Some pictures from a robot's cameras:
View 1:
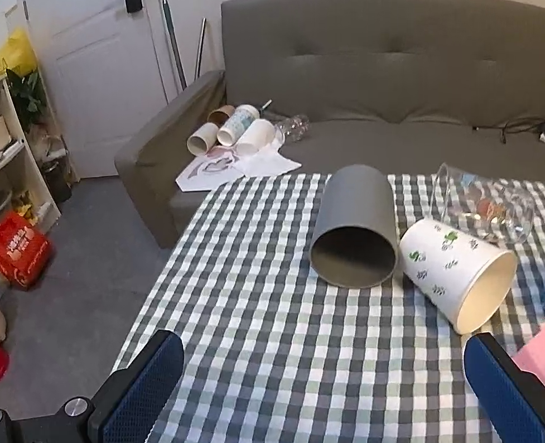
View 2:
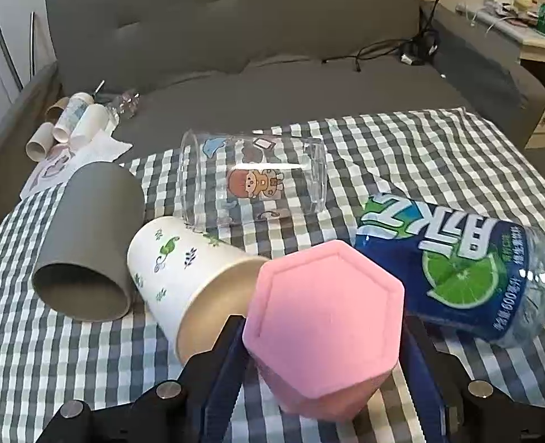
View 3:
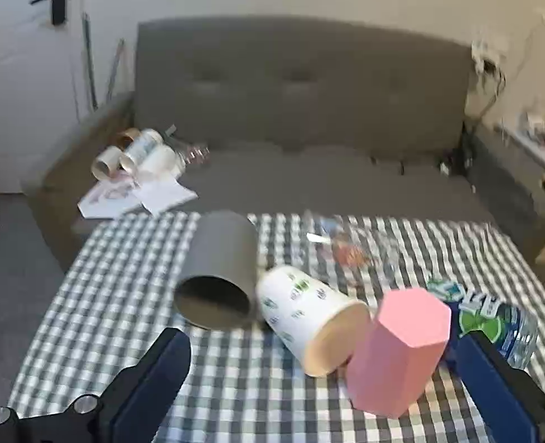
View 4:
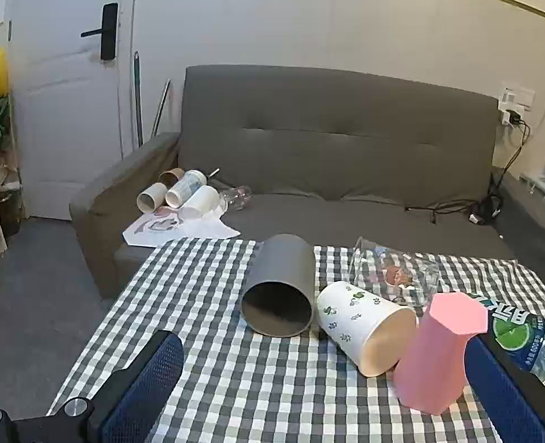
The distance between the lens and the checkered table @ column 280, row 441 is 23 centimeters.
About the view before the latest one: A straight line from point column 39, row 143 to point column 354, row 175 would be 145 centimeters long.
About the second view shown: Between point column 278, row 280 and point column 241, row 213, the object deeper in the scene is point column 241, row 213.
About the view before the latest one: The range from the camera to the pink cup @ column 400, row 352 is 19 centimeters.
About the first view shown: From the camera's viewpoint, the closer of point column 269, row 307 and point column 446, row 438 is point column 446, row 438.
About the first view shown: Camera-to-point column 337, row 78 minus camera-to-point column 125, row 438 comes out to 97 centimeters.
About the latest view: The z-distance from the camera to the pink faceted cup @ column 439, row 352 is 22 centimeters.
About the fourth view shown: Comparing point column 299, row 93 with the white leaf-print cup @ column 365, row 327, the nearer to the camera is the white leaf-print cup @ column 365, row 327.
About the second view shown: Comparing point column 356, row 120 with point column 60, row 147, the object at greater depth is point column 60, row 147.
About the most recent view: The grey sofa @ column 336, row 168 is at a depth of 117 centimeters.
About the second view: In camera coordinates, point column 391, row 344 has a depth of 9 centimeters.
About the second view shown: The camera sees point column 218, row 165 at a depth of 22 centimeters.
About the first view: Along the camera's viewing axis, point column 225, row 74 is 115 centimeters out.
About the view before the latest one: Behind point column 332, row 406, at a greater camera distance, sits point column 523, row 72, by 78 centimeters.
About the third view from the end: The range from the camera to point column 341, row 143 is 31 centimeters.
